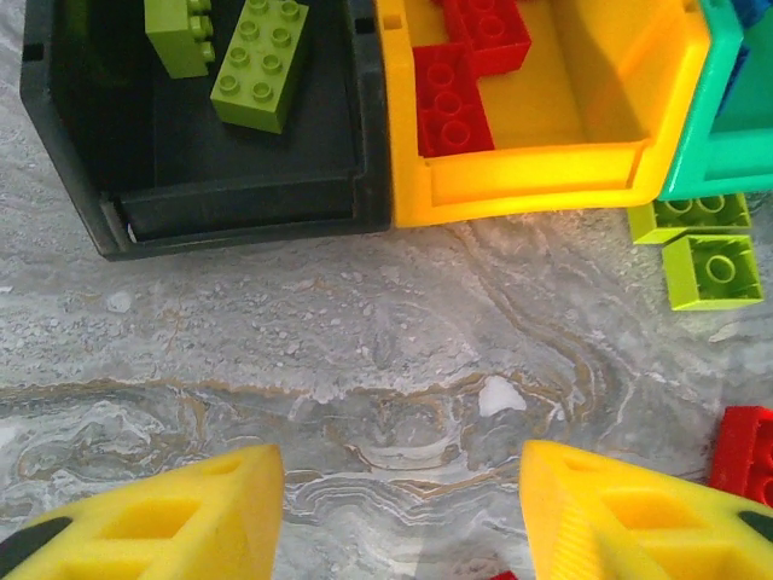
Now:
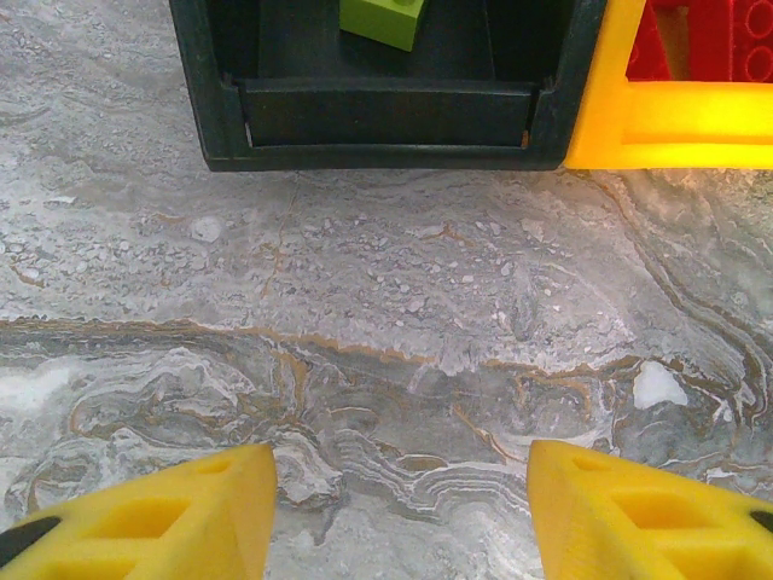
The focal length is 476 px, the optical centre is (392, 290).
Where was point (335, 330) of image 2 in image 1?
[227, 375]
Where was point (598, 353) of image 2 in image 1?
[448, 373]
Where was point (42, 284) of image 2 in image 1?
out of view
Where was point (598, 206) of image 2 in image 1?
[446, 247]
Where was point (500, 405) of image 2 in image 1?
[365, 424]
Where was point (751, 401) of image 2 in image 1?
[581, 401]
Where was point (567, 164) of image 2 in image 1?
[396, 225]
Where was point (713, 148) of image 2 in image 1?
[515, 199]
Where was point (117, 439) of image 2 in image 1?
[56, 479]
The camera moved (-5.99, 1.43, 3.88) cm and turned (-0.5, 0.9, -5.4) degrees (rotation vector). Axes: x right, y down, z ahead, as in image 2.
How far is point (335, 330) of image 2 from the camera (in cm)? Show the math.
Same point in image 1: (227, 375)
Lens distortion: small
Corrected for the turn = (227, 375) rotated by (0.5, -0.9, 5.4) degrees = (212, 355)
Parallax in x = 212 − 335 = -123 px
Pixels from centre = 212 − 392 = -180 px
Depth = (focal length × move right − pixels from centre × move ahead) ÷ parallax = (476 × (-5.99) − (-180) × 3.88) ÷ (-123) = (-2851.24 − (-698.4)) ÷ (-123) = -2152.84 ÷ (-123) = 17.5 cm
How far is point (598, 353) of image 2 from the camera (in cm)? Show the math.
Same point in image 1: (448, 373)
Lens distortion: small
Corrected for the turn = (448, 373) rotated by (0.5, -0.9, 5.4) degrees = (433, 373)
Parallax in x = 433 − 598 = -165 px
Pixels from centre = 433 − 392 = 41 px
Depth = (focal length × move right − pixels from centre × move ahead) ÷ parallax = (476 × (-5.99) − 41 × 3.88) ÷ (-165) = (-2851.24 − 159.08) ÷ (-165) = -3010.32 ÷ (-165) = 18.2 cm
